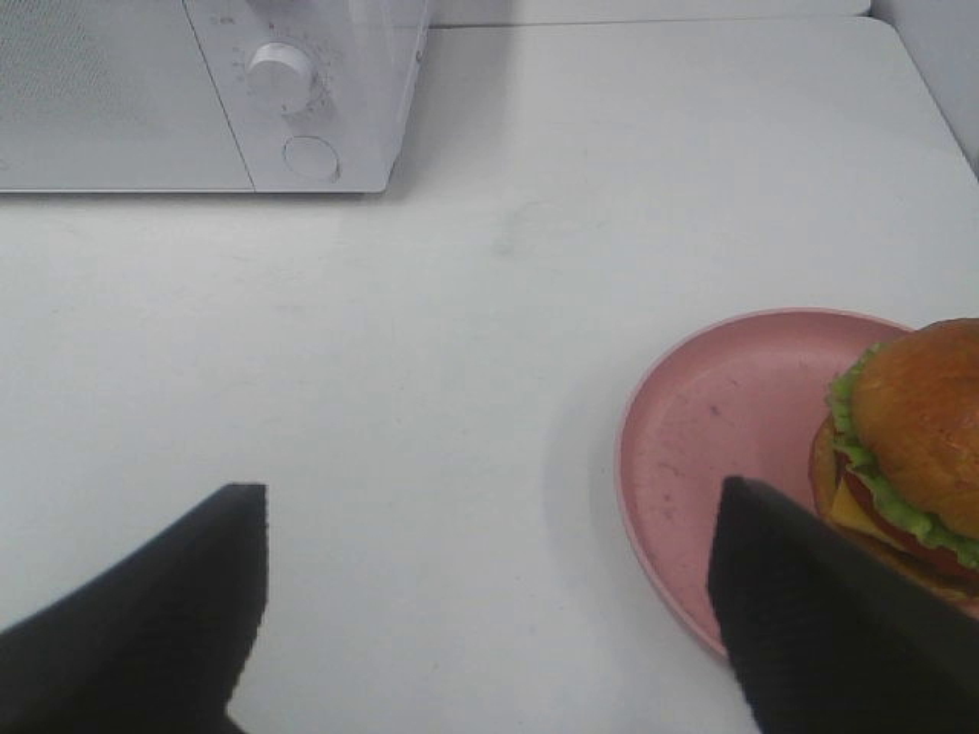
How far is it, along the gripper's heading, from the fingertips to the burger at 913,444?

157mm

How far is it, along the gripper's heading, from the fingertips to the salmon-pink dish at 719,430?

253mm

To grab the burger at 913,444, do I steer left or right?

right

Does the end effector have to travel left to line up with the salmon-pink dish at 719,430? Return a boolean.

false

